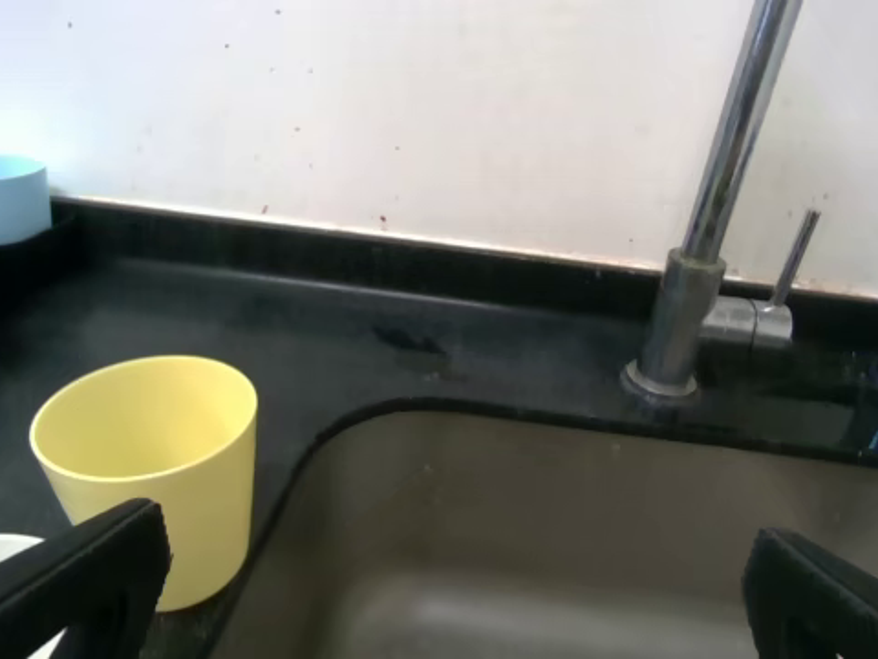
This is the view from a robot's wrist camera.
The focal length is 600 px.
Query: If a tool must reach the yellow cup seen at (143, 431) from the side facing the tap, is that left or right, from the camera's view?
Result: right
Query: If this image is rotated 90 degrees clockwise, would the tap end up above or below the gripper?
Result: below
Query: With y measured downward from the top of the image, whose center has the lower y number, the tap or the yellow cup?
Result: the tap
Query: If the yellow cup and the tap swapped places, would the yellow cup end up farther from the camera than it is now?
Result: yes
Query: If you convert top-origin pixel y to y-up coordinates using y' = height - y, which has the smaller y', the tap or the yellow cup?
Result: the yellow cup
Query: Does the yellow cup miss out on being the more distant of it and the tap from the lens?
Result: yes
